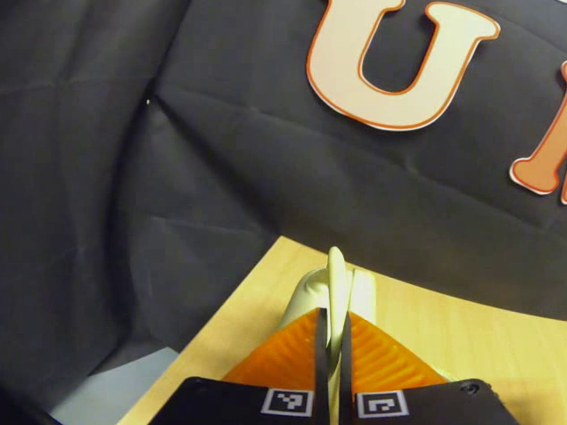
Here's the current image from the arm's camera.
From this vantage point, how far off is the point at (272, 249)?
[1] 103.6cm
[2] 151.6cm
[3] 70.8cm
3
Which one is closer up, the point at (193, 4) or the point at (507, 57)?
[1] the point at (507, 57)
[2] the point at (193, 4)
1
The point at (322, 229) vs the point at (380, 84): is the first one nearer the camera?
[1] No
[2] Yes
1
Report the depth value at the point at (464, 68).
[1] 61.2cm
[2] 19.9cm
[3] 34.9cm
3
